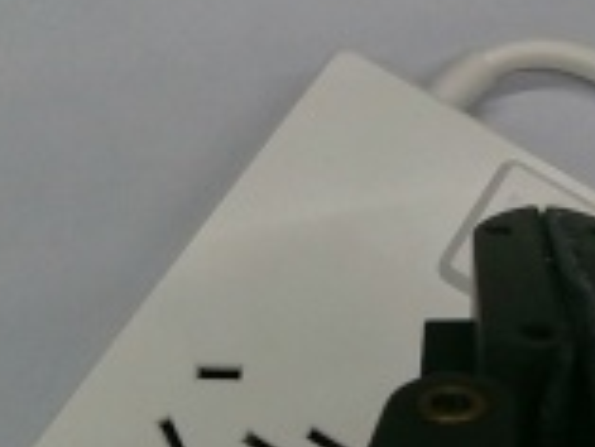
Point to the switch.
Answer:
(502, 195)

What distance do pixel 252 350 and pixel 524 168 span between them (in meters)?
0.063

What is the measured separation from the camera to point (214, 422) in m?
0.150

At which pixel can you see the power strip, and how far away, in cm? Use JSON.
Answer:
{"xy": [308, 369], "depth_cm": 15.2}

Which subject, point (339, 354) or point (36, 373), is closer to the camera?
point (339, 354)

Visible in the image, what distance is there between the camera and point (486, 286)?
8.8 centimetres

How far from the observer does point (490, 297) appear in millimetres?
86

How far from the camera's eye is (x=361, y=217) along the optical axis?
0.161 m

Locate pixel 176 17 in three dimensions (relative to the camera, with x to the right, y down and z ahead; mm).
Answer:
(-27, -49, 211)

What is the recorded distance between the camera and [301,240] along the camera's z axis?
16.1 cm

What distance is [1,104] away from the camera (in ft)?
0.675

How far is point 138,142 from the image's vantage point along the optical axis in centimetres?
19.9

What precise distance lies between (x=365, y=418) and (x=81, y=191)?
0.086 meters

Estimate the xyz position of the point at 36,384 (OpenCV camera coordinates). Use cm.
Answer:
(-5.1, 3.3, 18.1)

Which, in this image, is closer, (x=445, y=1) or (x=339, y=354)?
(x=339, y=354)

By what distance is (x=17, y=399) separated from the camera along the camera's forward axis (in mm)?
180

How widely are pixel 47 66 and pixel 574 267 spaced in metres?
0.153

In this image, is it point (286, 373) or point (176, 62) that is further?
point (176, 62)

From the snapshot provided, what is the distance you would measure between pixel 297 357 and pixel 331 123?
4.8 centimetres
